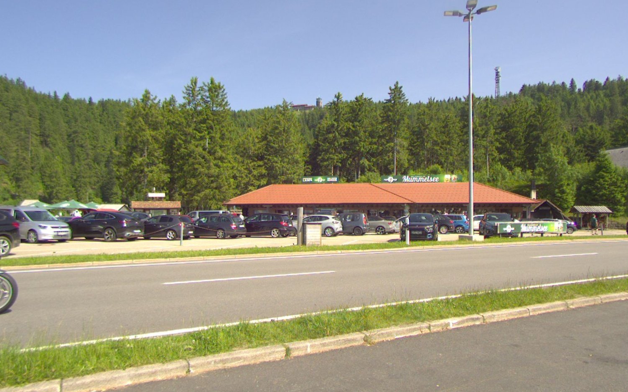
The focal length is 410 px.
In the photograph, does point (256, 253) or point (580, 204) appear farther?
point (580, 204)

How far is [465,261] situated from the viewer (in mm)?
11624

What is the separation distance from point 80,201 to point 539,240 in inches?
1569

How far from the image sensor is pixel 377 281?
325 inches

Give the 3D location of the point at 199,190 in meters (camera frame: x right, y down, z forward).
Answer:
(-15.65, -0.66, 55.61)

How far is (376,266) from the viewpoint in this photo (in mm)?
10327

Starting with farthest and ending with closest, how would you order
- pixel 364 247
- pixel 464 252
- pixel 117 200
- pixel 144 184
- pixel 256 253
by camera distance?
1. pixel 144 184
2. pixel 117 200
3. pixel 364 247
4. pixel 464 252
5. pixel 256 253

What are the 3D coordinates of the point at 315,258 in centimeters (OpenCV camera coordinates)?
(3, 174, 1192)

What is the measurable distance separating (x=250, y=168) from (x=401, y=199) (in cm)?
3471

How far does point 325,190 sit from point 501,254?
144ft

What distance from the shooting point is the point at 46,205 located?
45.2m

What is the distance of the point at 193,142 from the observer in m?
58.3

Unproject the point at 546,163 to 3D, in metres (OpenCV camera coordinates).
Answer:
(32.57, -4.33, 59.32)

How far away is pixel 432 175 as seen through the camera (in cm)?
5910

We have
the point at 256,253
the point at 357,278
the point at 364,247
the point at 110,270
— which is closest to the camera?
the point at 357,278

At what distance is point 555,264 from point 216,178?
171 ft

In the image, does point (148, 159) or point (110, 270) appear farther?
point (148, 159)

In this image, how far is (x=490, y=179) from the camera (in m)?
66.5

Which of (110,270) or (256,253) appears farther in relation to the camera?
(256,253)

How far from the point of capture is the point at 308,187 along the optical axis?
5866 cm

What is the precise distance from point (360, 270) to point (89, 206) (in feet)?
132

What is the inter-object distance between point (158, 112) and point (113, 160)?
31.3 feet

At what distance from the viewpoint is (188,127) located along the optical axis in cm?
5720
